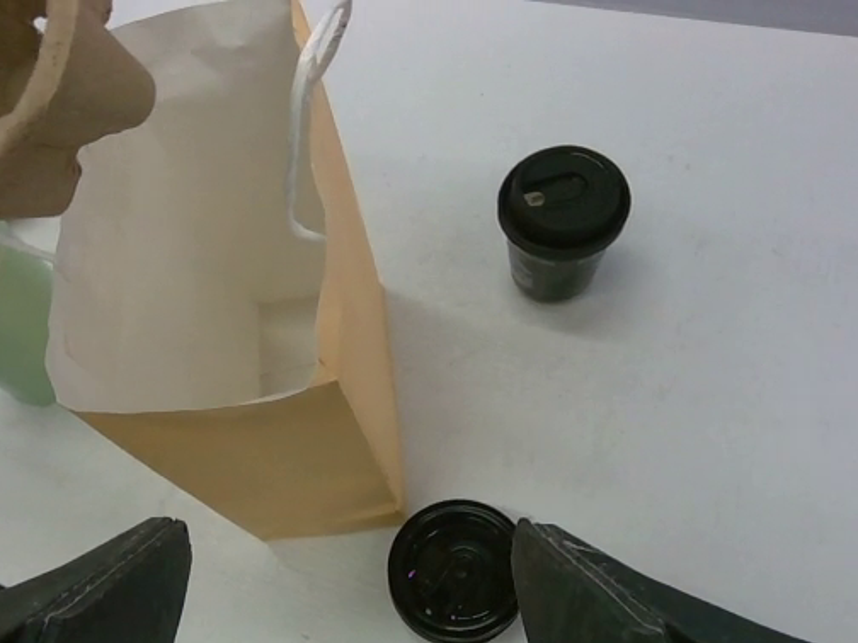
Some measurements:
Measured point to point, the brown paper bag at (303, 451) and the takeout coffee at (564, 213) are 250 millimetres apart.
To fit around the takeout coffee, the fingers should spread 84 millimetres.
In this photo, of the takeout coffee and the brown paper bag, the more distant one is the takeout coffee.
